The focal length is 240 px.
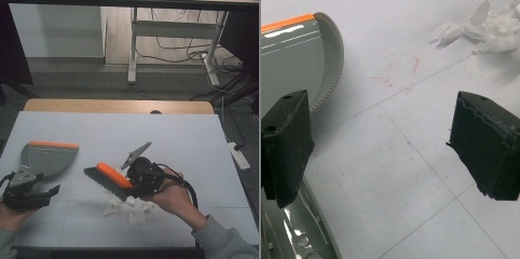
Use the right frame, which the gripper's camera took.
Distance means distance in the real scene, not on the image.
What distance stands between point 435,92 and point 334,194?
0.122m

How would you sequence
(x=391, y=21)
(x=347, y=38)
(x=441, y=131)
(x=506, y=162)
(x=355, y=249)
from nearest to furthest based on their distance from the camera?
(x=506, y=162) → (x=355, y=249) → (x=441, y=131) → (x=347, y=38) → (x=391, y=21)

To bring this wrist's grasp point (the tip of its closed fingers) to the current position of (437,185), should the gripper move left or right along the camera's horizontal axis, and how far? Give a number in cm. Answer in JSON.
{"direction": "right", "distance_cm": 3.8}

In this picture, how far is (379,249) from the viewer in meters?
0.140

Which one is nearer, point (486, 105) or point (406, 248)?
point (486, 105)

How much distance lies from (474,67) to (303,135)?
0.188 m

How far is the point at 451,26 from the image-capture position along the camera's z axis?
259 mm

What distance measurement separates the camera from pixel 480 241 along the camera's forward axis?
0.497ft

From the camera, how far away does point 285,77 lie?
19.7cm

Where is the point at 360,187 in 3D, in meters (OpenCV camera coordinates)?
(-0.021, 0.039, 0.158)

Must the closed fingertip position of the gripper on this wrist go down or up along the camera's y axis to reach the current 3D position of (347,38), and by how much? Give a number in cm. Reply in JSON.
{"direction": "up", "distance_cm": 8.8}

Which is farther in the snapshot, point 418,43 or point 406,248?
point 418,43

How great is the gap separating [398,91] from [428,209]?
0.101 meters

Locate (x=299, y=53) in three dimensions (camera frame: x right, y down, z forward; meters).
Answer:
(-0.086, -0.072, 0.213)

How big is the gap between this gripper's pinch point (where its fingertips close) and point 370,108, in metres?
0.087

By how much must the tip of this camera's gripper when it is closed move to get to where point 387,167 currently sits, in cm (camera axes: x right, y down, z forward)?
(0.4, 3.2, 6.1)

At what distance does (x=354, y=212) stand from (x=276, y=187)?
0.080 m

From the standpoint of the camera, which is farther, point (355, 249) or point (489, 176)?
point (355, 249)

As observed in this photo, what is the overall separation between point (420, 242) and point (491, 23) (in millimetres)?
243

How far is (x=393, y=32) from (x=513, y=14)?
0.144m

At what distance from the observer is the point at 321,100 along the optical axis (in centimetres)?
14.9

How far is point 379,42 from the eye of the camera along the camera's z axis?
23.5 centimetres

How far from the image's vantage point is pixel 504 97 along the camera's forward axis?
0.216m

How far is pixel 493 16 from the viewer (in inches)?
10.88

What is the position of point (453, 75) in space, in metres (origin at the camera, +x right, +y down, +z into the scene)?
(0.058, -0.049, 0.223)

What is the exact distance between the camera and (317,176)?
15.8 centimetres

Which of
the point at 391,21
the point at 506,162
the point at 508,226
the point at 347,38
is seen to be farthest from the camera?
the point at 391,21
